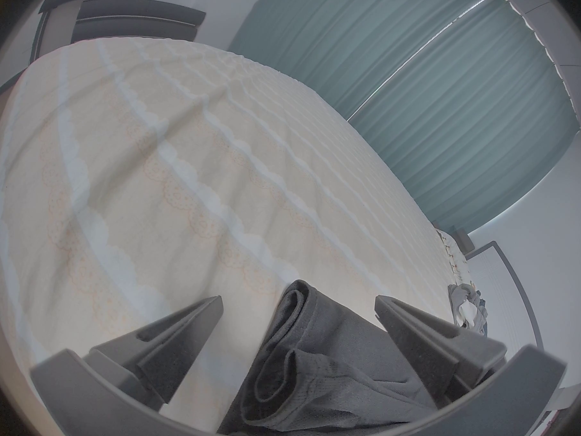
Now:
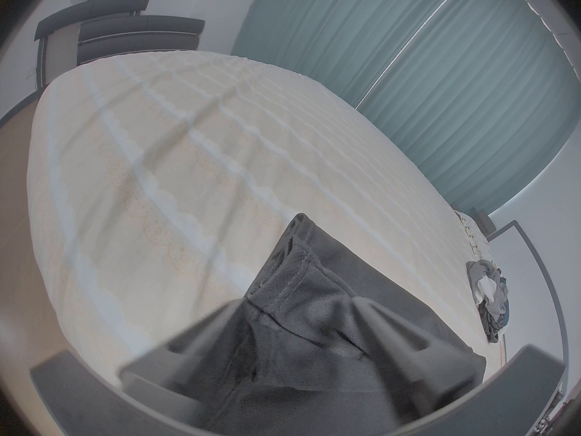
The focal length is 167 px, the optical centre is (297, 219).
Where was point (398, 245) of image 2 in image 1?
[394, 286]
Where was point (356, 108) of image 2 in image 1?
[349, 120]
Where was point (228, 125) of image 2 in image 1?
[211, 138]
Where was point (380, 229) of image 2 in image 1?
[378, 271]
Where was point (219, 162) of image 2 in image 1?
[194, 197]
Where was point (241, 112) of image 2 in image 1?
[229, 121]
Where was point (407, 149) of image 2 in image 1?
[395, 166]
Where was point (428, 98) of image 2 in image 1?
[420, 117]
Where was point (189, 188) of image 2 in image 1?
[151, 244]
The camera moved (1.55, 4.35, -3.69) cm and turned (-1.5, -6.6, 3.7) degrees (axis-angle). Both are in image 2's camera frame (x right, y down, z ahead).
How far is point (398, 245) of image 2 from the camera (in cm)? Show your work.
Same point in image 1: (394, 286)
Lens distortion: too large to triangulate
Depth ≈ 24.0 cm
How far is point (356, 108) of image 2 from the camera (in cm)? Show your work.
Same point in image 1: (349, 120)
Lens distortion: too large to triangulate
Depth ≈ 128.1 cm
